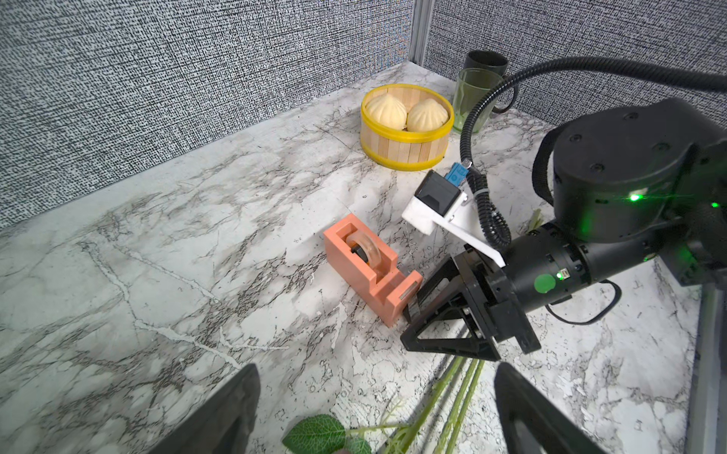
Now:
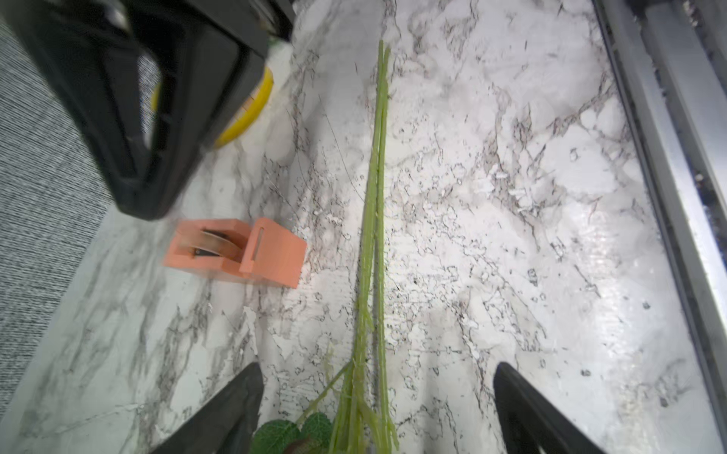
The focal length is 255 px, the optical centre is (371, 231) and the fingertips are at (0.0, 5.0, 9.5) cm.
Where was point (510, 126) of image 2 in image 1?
[603, 362]
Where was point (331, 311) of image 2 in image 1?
[408, 371]
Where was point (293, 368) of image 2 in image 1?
[357, 386]
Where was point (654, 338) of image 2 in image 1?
out of view
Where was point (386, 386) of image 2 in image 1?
out of view
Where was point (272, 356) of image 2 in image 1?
[344, 362]
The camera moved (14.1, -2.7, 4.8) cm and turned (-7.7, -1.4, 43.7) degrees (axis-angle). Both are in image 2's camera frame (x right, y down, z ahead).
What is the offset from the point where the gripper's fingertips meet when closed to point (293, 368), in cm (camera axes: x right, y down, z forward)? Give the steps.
Match in image 1: (357, 386)
Lens distortion: small
Corrected for the turn = (357, 386) rotated by (7.7, 1.4, -43.7) degrees = (456, 313)
Disparity in x = 456 - 293 = 163 px
Pixels from centre = 456 - 371 = 85 px
Depth = (focal length × move right - pixels from centre × move ahead) / disparity = (255 × 14.1 - 85 × 4.8) / 163 = (3595.5 - 408) / 163 = 3187.5 / 163 = 19.6 cm
Right of the camera ≈ -6.1 cm
Down from the camera ≈ 9.9 cm
From the fingertips = (right, down, depth) - fingertips = (-6.1, 9.9, 19.6) - (0.0, 5.0, 9.5) = (-6.1, 4.9, 10.1) cm
Would the fingertips close on that exact spot? no
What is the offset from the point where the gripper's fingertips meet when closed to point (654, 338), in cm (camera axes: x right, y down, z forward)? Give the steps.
Match in image 1: out of view, so can't triangulate
Depth by eye ≈ 13.9 cm
Right of the camera ≈ 15.5 cm
Down from the camera ≈ 5.5 cm
From the fingertips = (right, down, depth) - fingertips = (15.5, 5.5, 13.9) - (0.0, 5.0, 9.5) = (15.5, 0.5, 4.4) cm
Would the fingertips close on that exact spot? no
